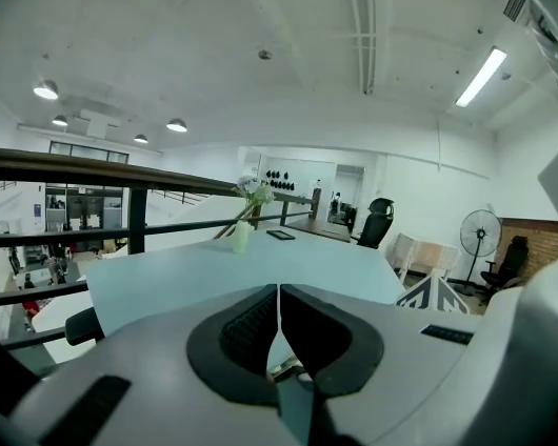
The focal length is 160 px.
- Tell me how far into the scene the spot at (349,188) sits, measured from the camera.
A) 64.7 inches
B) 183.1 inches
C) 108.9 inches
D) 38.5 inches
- B) 183.1 inches
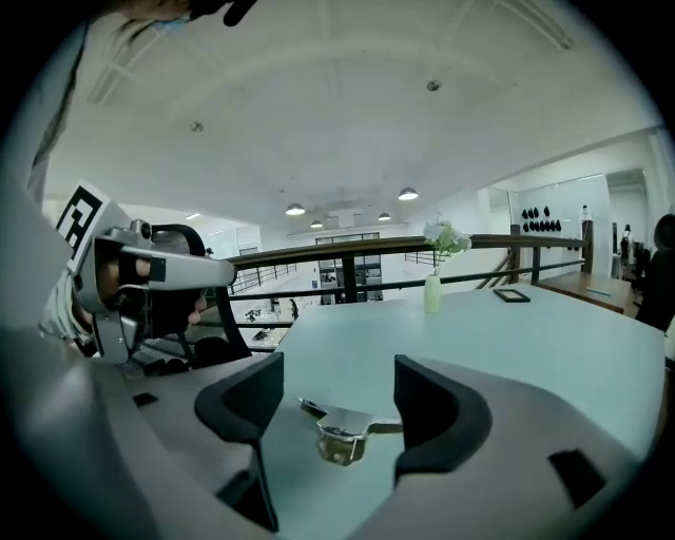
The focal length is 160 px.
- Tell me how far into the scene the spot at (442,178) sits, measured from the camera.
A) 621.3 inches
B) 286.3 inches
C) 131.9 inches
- C) 131.9 inches
